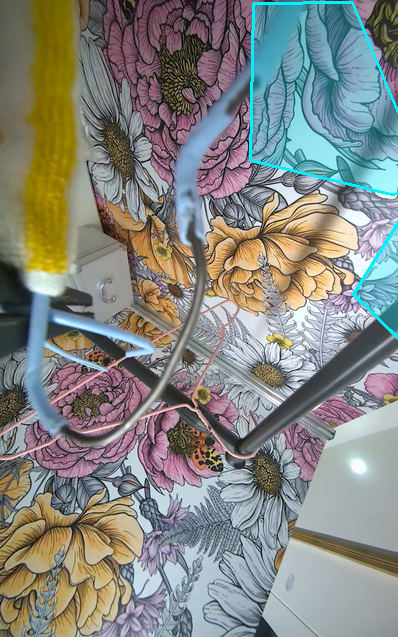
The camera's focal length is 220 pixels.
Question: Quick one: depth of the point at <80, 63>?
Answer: 17.9 inches

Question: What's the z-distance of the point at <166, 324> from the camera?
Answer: 36.3 inches

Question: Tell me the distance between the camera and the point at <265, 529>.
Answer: 22.7 inches

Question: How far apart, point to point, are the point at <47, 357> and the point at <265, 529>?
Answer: 32.2 inches

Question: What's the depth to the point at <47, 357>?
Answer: 31.5 inches

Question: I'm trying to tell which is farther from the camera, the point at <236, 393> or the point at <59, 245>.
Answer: the point at <236, 393>

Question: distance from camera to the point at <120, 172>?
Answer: 22.6 inches

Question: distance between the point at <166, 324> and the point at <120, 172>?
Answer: 21.3 inches

